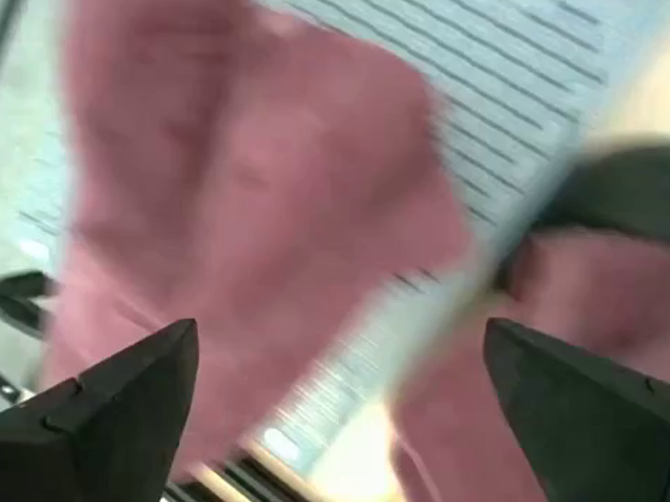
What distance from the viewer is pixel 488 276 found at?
306 millimetres

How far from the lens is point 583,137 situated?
29.6cm

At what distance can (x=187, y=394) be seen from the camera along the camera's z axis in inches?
3.77

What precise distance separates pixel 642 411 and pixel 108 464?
0.076 m

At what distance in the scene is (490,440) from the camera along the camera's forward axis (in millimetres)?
303

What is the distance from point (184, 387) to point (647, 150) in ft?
0.943

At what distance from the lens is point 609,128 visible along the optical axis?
0.297 m

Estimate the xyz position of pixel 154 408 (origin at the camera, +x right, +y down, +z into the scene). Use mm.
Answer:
(-32, 28, 79)

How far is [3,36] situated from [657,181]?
167.6cm

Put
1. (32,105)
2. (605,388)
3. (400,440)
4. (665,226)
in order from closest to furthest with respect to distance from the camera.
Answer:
(605,388) → (665,226) → (400,440) → (32,105)

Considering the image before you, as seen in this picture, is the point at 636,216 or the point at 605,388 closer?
the point at 605,388

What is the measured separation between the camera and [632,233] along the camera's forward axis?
0.283 m

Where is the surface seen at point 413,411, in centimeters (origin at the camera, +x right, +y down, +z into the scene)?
(5.1, 10.7, 31.1)

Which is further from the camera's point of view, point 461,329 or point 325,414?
point 325,414

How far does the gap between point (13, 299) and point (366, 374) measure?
0.301m

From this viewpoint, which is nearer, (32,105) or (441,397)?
(441,397)

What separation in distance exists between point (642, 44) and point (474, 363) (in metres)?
0.214

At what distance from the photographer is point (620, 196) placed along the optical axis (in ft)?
0.920

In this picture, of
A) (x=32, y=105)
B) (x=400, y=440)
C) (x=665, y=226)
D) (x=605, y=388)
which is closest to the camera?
(x=605, y=388)

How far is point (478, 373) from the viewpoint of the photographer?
0.955 ft

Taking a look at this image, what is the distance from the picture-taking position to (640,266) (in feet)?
0.880

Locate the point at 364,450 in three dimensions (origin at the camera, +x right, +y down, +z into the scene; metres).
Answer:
(0.022, 0.156, 0.361)

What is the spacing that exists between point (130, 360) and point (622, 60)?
12.80 inches
